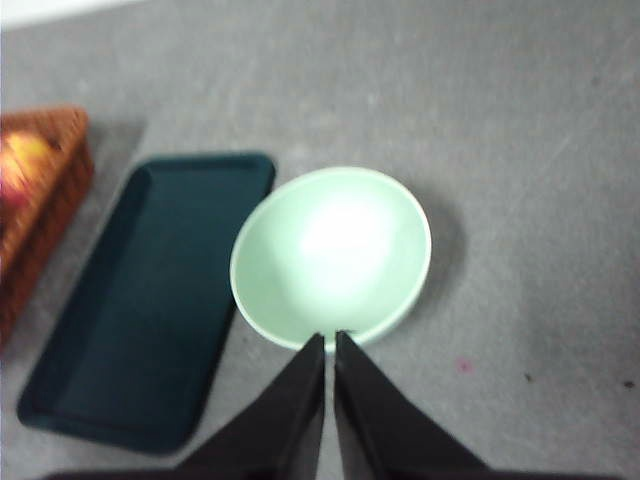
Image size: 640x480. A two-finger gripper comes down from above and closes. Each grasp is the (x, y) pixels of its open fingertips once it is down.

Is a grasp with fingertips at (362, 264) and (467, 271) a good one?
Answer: Yes

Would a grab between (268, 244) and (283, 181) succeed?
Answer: No

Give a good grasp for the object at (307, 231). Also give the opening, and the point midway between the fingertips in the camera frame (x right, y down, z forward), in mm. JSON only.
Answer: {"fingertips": [[369, 247], [430, 211]], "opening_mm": 52, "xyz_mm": [52, -7, 328]}

